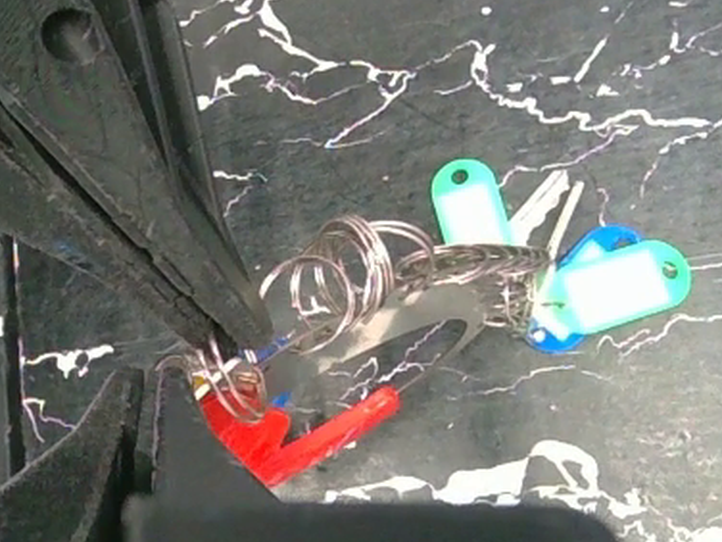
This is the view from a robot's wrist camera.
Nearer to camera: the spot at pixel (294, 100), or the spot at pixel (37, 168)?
the spot at pixel (37, 168)
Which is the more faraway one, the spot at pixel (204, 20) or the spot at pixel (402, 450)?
the spot at pixel (204, 20)
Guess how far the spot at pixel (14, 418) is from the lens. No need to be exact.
33 cm
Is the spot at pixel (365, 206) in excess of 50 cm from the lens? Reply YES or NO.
NO
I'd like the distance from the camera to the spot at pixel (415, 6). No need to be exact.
32 cm
